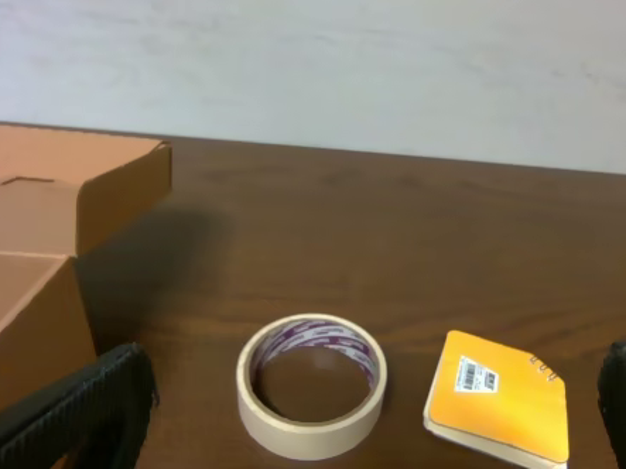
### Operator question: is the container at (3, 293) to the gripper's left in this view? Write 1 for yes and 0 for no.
1

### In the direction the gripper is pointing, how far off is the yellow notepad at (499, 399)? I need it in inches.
5.3 inches

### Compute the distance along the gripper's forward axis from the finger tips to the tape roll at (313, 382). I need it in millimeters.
151 millimeters

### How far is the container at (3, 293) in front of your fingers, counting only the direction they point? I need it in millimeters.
120 millimeters

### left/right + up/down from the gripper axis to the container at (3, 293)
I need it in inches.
left: 7.4 inches / down: 2.4 inches

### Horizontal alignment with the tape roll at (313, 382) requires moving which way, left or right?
left

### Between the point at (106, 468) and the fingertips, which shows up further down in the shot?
the point at (106, 468)

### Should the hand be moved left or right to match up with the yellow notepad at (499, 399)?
right

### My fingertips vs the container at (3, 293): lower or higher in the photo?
lower

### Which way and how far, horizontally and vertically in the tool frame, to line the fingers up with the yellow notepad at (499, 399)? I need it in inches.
right: 3.0 inches / down: 5.8 inches

